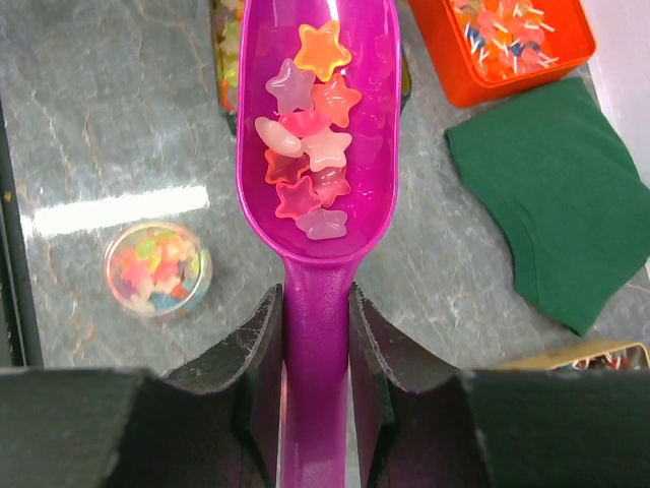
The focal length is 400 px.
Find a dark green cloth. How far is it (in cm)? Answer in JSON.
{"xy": [544, 162], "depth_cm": 48.0}
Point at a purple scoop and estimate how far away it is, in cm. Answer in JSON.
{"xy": [321, 266], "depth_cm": 12.7}
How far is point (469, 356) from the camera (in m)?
0.44
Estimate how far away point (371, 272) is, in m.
0.43
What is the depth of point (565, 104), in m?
0.50
